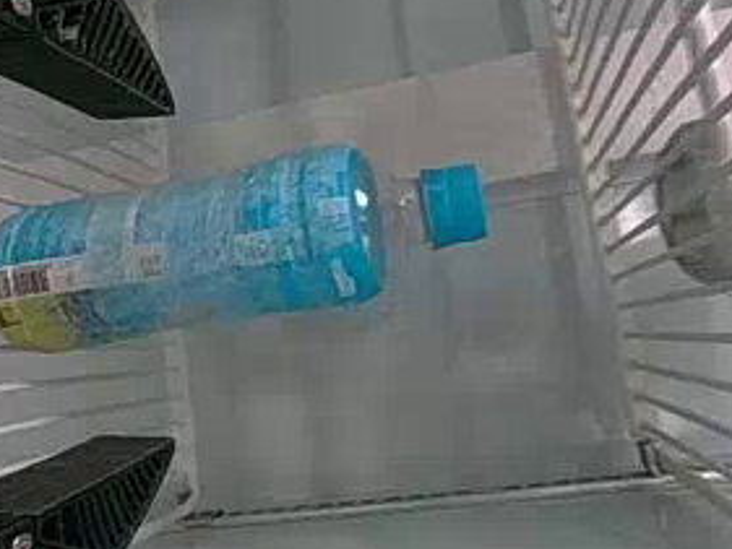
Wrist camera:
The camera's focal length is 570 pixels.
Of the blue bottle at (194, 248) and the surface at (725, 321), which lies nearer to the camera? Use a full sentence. Between the blue bottle at (194, 248) and the surface at (725, 321), the lens is nearest to the blue bottle at (194, 248).
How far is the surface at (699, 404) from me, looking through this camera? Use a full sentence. As far as I can tell, the surface at (699, 404) is 12.8 inches from the camera.
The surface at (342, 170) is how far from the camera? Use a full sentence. Looking through the camera, the surface at (342, 170) is about 8.1 inches away.
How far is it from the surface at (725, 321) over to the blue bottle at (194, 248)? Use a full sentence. Measured point to point, the surface at (725, 321) and the blue bottle at (194, 248) are 12.0 inches apart.
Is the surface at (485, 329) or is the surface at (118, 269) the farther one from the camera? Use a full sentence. Of the surface at (485, 329) and the surface at (118, 269), the one with the larger depth is the surface at (485, 329).
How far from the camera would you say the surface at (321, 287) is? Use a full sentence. Along the camera's viewing axis, the surface at (321, 287) is 8.4 inches out.
